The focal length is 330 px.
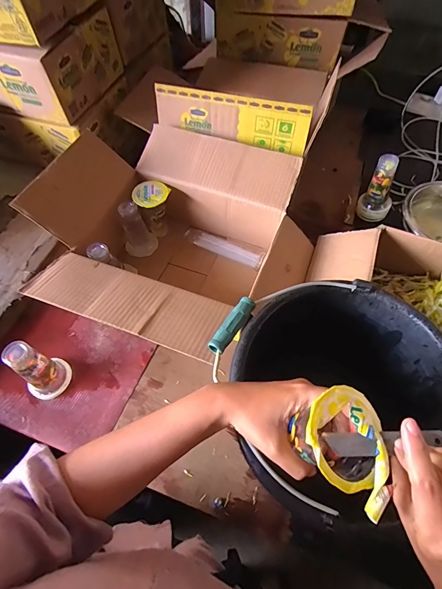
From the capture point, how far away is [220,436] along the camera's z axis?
0.543 metres

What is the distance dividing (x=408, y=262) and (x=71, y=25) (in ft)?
2.734

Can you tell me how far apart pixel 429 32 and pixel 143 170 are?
1429mm

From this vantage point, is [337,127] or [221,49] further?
[337,127]

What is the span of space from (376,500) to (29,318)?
664mm

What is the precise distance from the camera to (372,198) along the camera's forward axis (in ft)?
2.522

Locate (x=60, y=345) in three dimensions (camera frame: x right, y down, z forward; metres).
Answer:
(-0.310, 0.098, 0.632)

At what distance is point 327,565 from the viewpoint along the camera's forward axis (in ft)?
3.250

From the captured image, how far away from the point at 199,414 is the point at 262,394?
60mm

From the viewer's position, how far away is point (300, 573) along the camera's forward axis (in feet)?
3.243

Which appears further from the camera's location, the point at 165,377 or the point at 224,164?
the point at 224,164

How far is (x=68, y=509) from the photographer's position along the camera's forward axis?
273mm

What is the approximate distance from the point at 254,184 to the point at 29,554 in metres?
0.623

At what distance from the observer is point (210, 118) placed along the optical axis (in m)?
0.708

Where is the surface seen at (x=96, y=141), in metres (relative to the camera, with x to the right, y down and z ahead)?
(-0.247, -0.304, 0.652)

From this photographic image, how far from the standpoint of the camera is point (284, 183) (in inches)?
25.53

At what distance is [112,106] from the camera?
0.821 meters

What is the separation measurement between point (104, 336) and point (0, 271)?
0.866 ft

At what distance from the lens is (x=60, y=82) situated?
2.190ft

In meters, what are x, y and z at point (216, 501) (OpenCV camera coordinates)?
(-0.007, 0.317, 0.502)

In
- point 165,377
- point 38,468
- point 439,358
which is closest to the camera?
point 38,468

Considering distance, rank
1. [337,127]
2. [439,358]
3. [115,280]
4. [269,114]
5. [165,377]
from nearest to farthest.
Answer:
[439,358], [115,280], [165,377], [269,114], [337,127]
